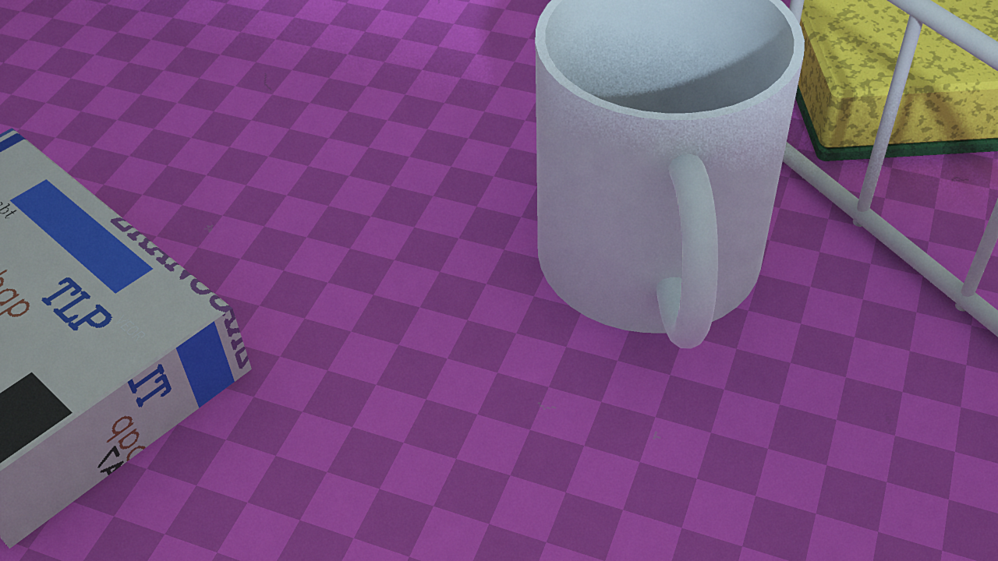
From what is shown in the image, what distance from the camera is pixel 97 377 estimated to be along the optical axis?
333 millimetres

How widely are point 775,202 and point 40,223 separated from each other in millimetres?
261

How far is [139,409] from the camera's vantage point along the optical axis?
343 mm

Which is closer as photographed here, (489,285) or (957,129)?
(489,285)

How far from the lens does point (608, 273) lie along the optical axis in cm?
36.4

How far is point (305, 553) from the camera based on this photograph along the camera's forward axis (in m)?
0.327

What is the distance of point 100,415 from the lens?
0.331m

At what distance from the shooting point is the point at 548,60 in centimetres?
33.2

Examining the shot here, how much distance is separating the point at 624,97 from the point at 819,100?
0.081 metres

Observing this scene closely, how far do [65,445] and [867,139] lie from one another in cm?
30.1

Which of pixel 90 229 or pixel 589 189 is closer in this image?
pixel 589 189

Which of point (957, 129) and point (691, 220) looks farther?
point (957, 129)

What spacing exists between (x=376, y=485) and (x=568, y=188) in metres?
0.109

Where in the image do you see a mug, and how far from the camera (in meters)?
[651, 156], 0.323 meters

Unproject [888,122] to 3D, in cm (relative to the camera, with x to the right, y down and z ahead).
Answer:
(13.0, -5.3, 37.5)

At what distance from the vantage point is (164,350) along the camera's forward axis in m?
0.339

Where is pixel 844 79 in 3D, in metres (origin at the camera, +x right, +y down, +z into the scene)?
(0.127, -0.074, 0.415)

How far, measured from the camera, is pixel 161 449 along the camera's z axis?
13.93 inches
